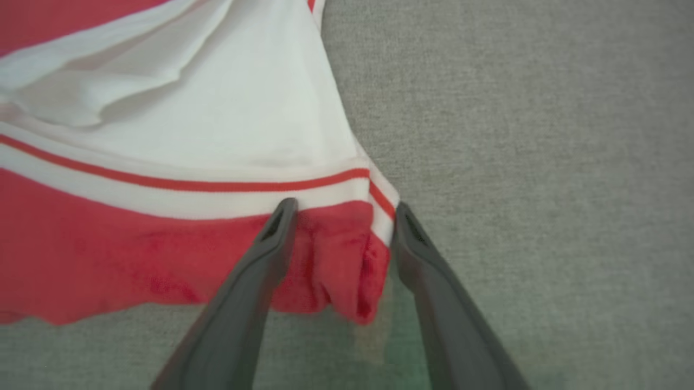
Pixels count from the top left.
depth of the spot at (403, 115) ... 108 millimeters
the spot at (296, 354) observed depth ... 90 millimeters
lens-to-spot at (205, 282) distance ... 90 millimeters
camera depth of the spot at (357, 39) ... 116 millimeters
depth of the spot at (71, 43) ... 108 millimeters
